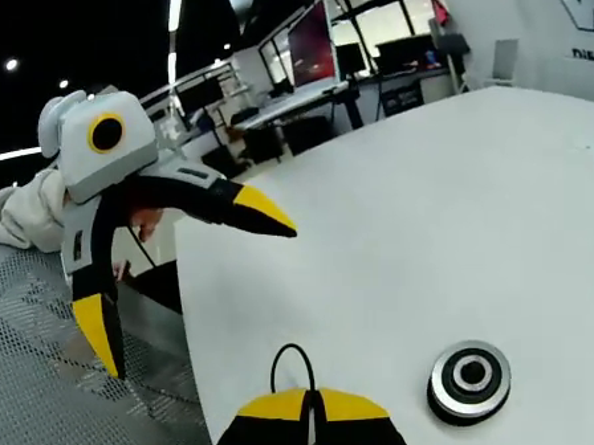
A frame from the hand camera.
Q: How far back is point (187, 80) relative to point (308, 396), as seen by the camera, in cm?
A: 407
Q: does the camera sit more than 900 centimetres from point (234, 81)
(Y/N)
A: N.
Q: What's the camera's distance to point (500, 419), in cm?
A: 8
